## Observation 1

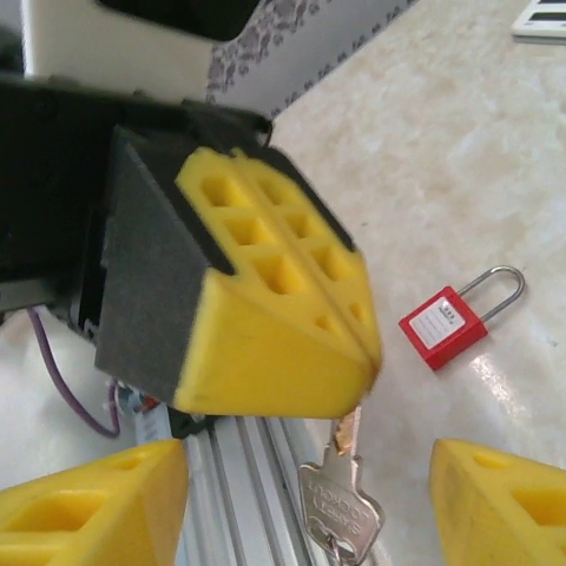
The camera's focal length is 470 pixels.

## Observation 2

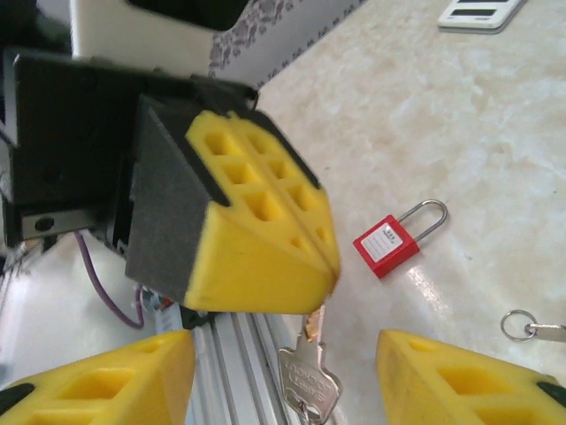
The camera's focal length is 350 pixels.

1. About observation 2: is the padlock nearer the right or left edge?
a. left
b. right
b
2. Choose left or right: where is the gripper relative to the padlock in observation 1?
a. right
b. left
b
